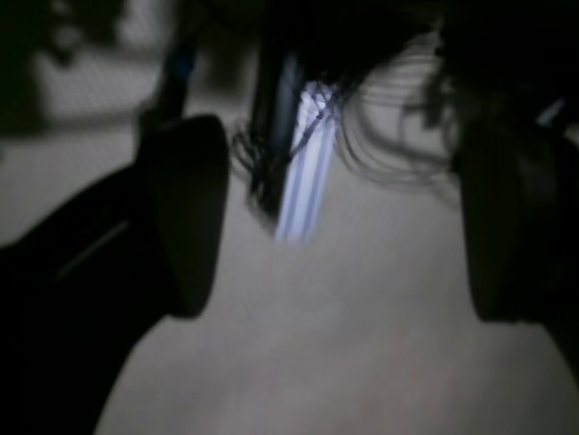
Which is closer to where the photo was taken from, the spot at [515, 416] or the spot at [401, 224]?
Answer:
The spot at [401, 224].
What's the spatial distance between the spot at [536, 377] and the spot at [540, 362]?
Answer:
4.5cm.
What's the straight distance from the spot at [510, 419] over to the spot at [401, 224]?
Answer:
63.4cm.
